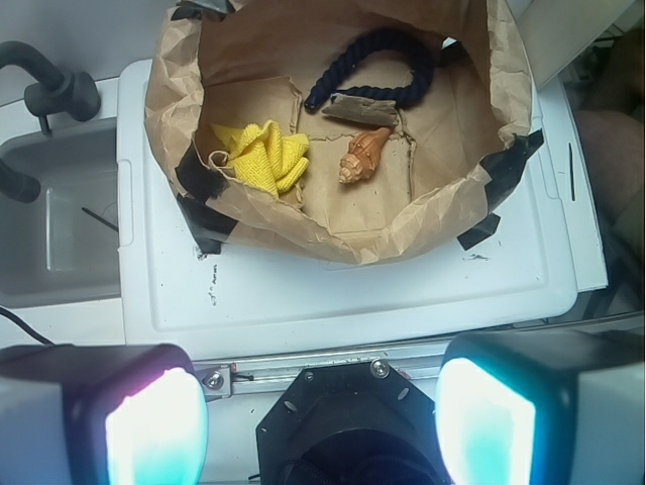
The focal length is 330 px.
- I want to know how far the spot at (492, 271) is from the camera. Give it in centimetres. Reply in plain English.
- The range from the camera to the spot at (492, 271) is 28.6 centimetres.
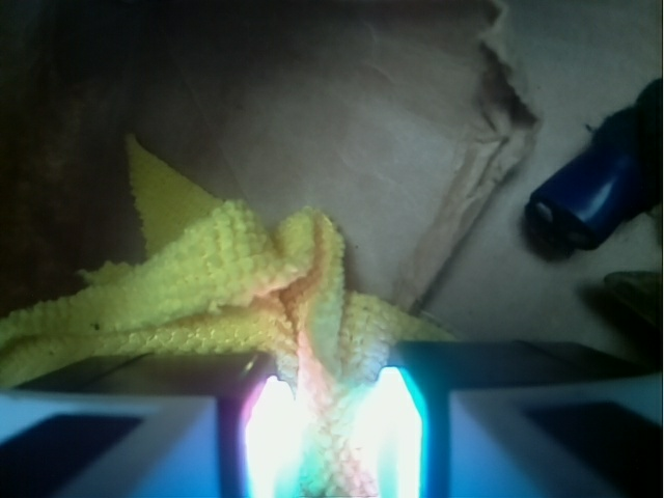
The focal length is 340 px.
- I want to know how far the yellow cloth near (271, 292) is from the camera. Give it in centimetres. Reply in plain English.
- The range from the camera to the yellow cloth near (271, 292) is 6.6 centimetres.
